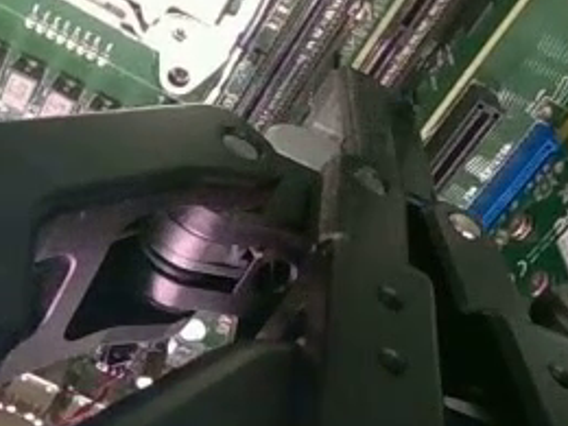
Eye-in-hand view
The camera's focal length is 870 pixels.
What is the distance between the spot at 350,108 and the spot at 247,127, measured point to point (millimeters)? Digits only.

33

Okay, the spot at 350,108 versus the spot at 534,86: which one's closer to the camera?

spot at 350,108

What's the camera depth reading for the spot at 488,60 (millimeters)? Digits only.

208

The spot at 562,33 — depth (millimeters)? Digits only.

203

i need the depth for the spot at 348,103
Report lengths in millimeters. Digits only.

155

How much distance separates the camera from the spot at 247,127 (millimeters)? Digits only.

126

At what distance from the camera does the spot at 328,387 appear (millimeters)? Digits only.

79

